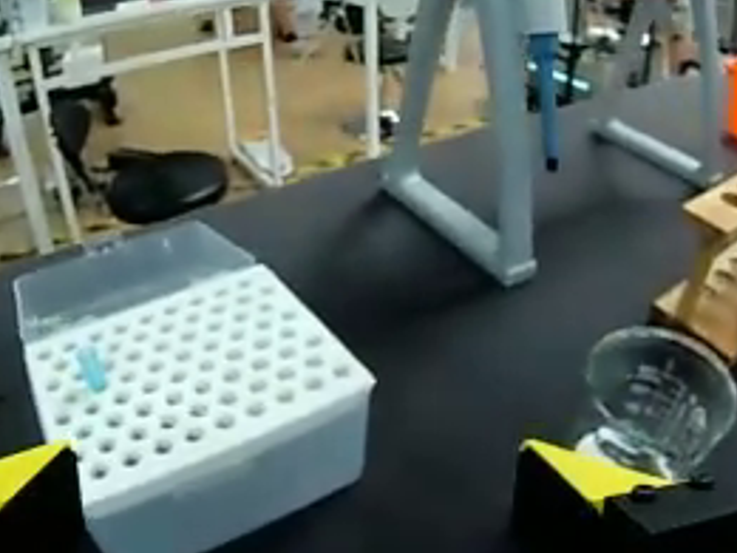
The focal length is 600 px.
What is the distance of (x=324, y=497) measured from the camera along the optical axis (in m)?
0.27

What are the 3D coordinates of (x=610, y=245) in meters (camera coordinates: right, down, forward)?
(0.191, -0.022, 0.447)

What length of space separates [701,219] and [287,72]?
133.03 inches

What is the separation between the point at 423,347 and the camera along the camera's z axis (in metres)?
0.36

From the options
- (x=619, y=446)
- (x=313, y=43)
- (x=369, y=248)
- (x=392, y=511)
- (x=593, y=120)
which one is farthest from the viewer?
(x=313, y=43)

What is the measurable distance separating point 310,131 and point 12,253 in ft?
4.56

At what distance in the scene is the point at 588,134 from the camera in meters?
0.63

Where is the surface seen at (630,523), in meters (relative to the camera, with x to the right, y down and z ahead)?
(0.034, 0.032, 0.068)

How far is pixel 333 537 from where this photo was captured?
0.823 ft

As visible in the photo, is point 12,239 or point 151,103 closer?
point 12,239

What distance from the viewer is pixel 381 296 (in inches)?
15.61

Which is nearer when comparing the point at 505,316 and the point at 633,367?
the point at 633,367

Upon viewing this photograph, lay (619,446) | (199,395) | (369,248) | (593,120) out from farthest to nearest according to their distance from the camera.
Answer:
(593,120), (369,248), (199,395), (619,446)

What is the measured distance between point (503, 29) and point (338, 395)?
0.792 feet

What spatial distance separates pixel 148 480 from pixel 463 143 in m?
0.49

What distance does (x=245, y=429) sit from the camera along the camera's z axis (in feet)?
0.72

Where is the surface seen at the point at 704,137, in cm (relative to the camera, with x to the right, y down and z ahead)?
(33.2, -12.7, 51.3)

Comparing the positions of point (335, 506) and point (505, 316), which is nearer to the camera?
point (335, 506)

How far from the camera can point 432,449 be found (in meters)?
0.29

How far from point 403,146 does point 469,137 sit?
155mm

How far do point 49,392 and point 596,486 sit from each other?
22.1 cm

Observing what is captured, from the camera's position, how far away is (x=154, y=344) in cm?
25.6

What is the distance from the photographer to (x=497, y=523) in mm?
257
